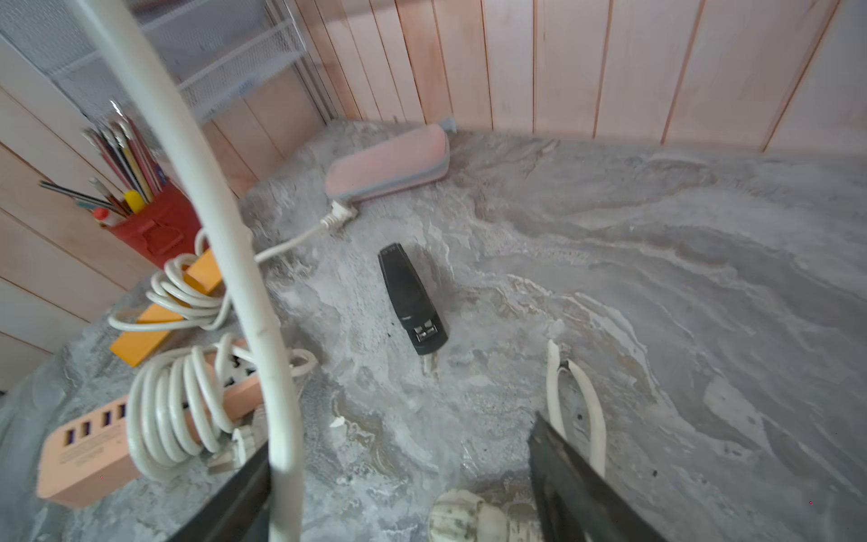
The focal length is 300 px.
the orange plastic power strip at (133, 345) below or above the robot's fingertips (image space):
Above
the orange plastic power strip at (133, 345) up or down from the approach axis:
Down
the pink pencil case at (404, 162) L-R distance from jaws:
Left 1.8cm
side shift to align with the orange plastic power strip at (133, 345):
Left 30.3cm
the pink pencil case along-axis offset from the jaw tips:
33.3cm
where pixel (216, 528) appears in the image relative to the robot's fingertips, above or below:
Below
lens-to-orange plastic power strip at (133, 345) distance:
32.2cm
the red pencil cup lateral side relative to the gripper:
Left
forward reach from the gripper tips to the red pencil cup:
29.7cm
